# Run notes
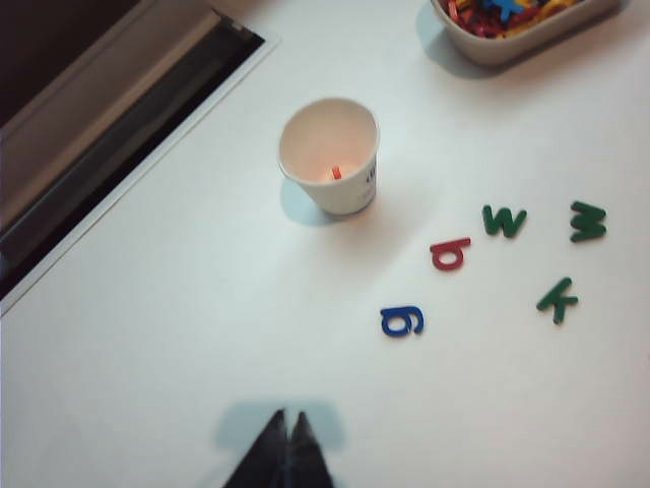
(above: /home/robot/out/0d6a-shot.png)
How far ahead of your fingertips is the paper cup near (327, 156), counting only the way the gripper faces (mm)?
About 303 mm

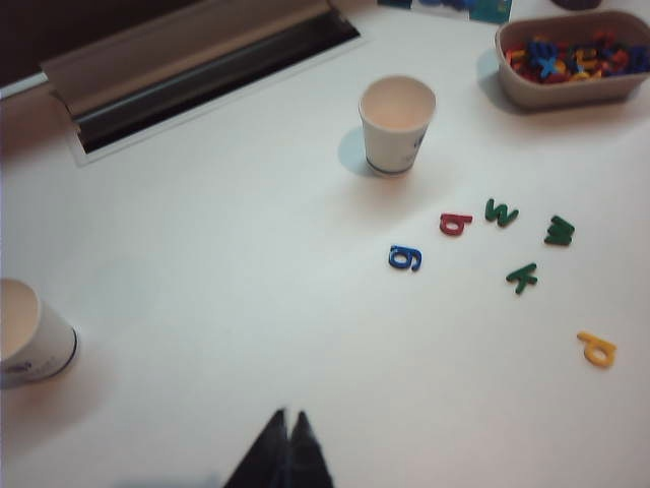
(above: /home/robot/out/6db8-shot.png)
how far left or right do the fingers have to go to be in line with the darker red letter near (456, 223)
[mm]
132 mm to the right

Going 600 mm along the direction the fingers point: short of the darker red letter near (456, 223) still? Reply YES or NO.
NO

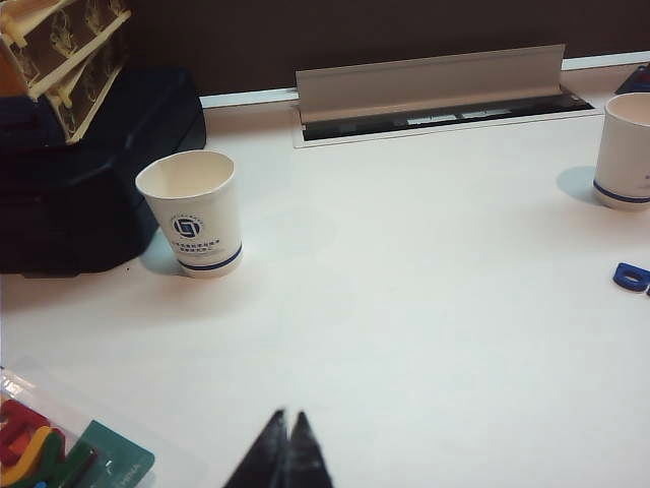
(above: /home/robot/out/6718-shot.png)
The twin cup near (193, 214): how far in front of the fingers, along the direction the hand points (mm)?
About 237 mm

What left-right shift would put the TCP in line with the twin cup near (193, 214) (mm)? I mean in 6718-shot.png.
94 mm to the left

